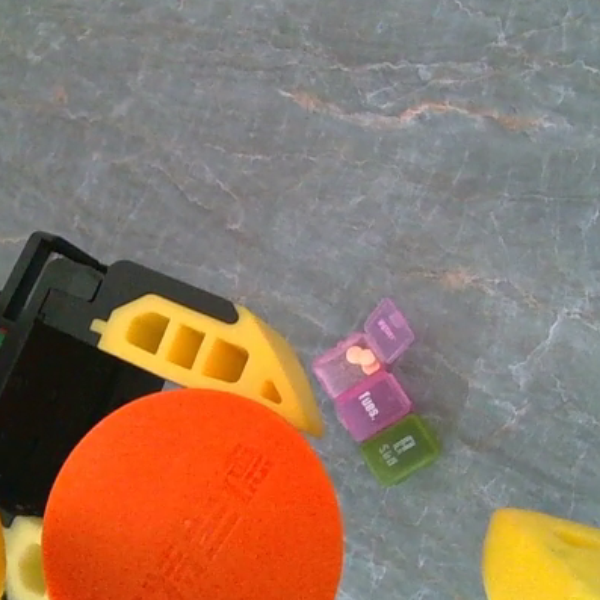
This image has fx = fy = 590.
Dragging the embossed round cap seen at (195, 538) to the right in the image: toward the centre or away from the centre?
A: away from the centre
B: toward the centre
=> B
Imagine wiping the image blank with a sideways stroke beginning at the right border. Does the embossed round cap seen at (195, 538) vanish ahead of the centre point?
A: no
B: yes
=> A
